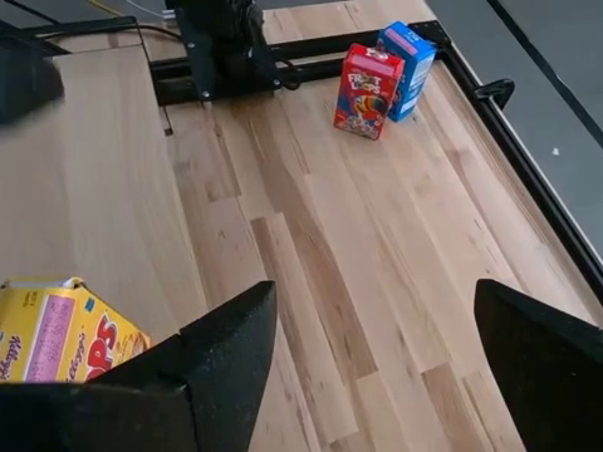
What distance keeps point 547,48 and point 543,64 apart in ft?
0.517

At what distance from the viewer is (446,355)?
0.470m

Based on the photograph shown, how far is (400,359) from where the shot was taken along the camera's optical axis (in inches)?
18.35

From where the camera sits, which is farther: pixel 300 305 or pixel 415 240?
pixel 415 240

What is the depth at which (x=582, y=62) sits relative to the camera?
2.149 meters

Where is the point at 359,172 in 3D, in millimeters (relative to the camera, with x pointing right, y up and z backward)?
(86, 78, -590)

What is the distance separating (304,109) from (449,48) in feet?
0.987

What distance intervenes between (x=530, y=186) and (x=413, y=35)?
0.923ft

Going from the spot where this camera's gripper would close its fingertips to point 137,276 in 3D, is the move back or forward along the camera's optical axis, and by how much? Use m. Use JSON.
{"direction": "forward", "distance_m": 0.239}

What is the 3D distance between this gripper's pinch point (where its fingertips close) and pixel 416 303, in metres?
0.418

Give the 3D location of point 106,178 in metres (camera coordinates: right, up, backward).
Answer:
(-0.177, 0.043, -0.389)

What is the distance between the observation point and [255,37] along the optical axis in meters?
0.607

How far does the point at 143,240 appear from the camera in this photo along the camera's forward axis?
0.363 meters

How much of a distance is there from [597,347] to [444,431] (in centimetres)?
43.6

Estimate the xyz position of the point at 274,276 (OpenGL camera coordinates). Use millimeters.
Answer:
(-32, -63, -510)

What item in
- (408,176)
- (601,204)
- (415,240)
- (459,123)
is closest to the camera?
(415,240)

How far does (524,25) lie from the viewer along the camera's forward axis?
89.60 inches

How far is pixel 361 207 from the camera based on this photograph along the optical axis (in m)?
0.562

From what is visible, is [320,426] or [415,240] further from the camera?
[415,240]

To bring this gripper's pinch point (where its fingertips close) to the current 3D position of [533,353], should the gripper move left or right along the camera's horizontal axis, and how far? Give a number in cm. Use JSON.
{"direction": "right", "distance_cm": 2.3}

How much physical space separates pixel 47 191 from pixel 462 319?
463 millimetres

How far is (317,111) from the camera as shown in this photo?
642mm

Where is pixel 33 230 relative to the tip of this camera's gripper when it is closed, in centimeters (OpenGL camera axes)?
(-24.4, 1.5, -25.4)

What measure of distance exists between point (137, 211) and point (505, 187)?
1.649 feet

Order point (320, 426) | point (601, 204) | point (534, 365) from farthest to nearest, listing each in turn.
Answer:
point (601, 204), point (320, 426), point (534, 365)

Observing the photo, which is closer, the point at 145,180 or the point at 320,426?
the point at 145,180

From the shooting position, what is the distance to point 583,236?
53.7cm
